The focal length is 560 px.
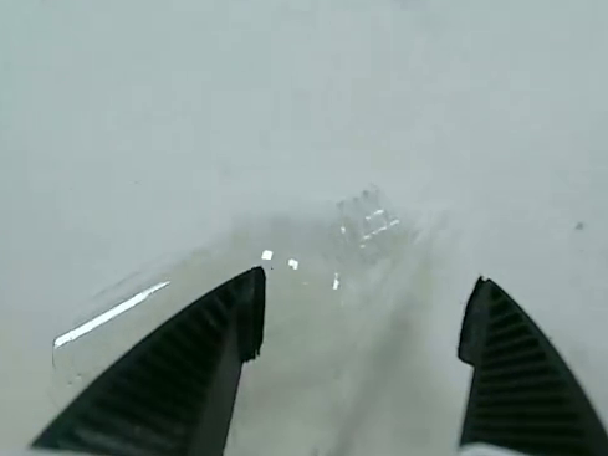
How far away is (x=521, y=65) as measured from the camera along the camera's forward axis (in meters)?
0.154

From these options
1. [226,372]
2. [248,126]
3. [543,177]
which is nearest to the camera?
[226,372]

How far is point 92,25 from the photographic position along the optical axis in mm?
200

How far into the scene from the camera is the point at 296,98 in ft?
0.578

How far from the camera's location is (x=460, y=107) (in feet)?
0.526

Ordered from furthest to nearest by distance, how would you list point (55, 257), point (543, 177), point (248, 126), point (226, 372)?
point (55, 257), point (248, 126), point (543, 177), point (226, 372)

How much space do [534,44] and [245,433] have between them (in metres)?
0.150

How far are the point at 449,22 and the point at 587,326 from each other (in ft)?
0.304

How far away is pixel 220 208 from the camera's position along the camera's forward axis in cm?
18.8

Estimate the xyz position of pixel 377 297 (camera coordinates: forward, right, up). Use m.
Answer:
(0.173, 0.023, -0.022)

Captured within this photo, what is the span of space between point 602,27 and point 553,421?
109mm

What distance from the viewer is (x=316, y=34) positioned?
17.3 centimetres

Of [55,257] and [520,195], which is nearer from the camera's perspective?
[520,195]

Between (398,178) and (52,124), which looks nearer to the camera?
(398,178)

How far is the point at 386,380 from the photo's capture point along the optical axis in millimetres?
174

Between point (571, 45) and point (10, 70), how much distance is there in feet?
0.633

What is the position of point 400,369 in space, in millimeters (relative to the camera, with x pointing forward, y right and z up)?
(173, 30, -44)

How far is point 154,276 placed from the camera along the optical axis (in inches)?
7.87

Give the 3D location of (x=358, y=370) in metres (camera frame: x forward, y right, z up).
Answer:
(0.177, 0.017, -0.045)

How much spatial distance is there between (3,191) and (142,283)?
7.1 centimetres

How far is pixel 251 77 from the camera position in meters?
0.181

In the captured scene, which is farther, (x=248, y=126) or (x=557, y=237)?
(x=248, y=126)

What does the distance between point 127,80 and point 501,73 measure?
124 millimetres
